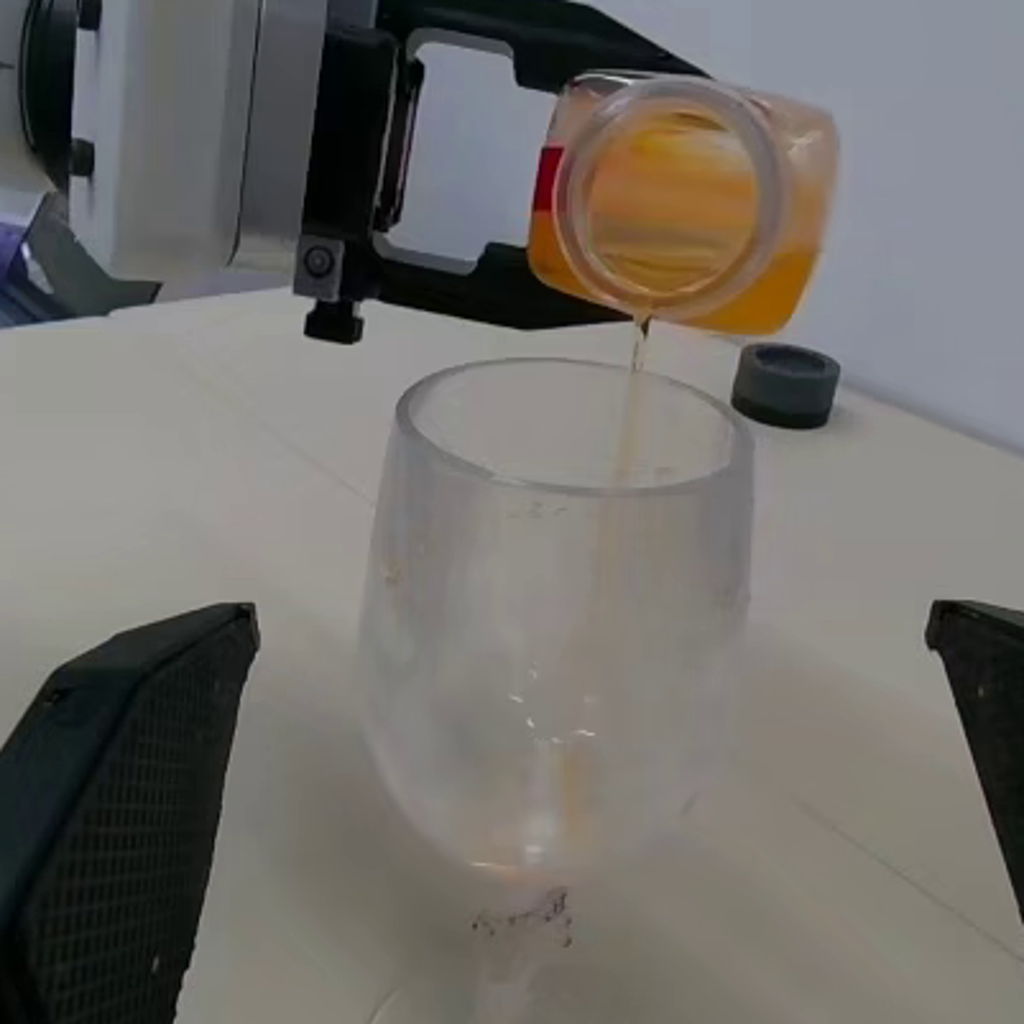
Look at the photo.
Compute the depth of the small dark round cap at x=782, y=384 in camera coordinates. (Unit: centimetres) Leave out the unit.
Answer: 61.7
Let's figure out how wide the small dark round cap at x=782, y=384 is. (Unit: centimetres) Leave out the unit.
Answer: 6.2
